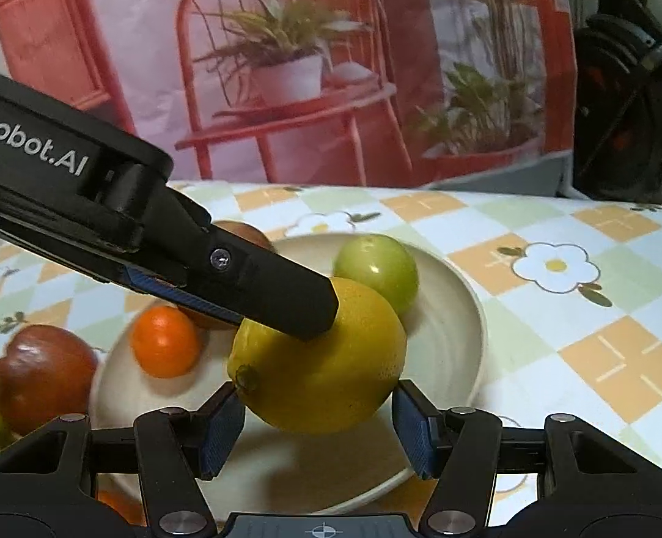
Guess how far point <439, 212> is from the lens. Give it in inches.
13.7
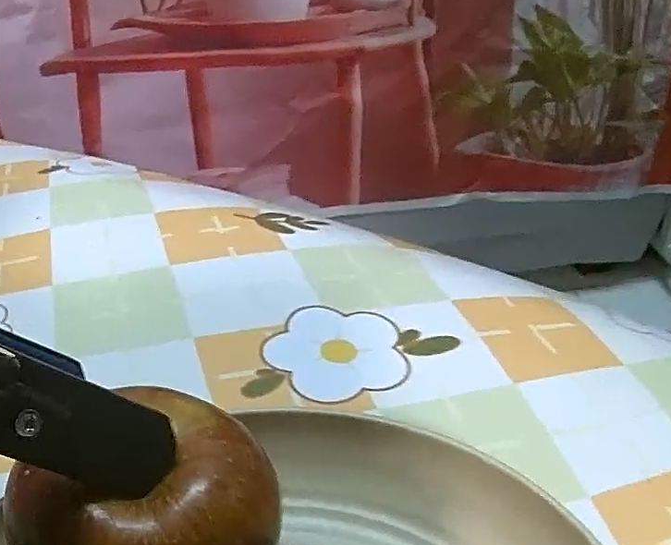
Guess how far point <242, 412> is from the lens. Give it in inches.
7.7
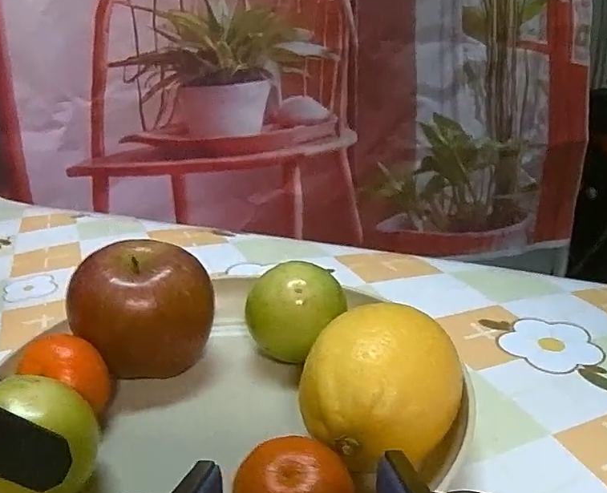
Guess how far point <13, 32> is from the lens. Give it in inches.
30.0
